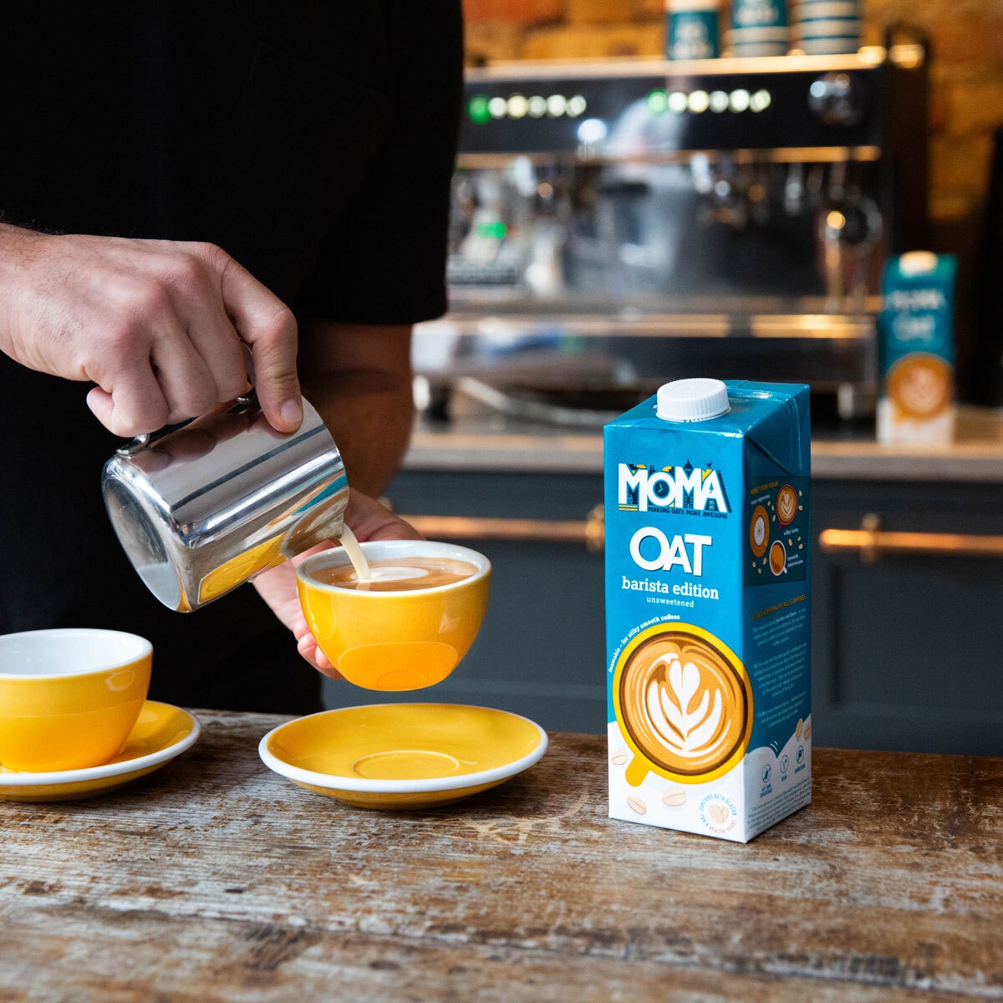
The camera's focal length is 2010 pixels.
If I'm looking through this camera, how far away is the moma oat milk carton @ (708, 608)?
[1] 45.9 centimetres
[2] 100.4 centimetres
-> [2]
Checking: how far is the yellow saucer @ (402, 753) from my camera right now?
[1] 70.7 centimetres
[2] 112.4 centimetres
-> [2]
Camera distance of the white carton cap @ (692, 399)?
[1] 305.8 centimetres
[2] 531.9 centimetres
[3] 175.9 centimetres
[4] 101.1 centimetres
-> [4]
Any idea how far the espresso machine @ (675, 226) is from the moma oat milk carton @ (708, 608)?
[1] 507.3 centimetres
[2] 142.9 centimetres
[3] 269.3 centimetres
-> [2]
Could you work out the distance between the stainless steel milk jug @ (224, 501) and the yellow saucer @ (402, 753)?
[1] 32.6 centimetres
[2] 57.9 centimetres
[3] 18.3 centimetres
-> [3]
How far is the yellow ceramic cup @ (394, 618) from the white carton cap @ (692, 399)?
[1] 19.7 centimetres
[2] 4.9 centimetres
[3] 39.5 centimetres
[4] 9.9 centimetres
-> [1]
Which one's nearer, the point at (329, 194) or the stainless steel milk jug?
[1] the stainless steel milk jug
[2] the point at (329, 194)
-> [1]
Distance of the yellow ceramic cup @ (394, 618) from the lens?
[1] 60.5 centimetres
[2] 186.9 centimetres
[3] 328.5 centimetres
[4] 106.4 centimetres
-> [4]
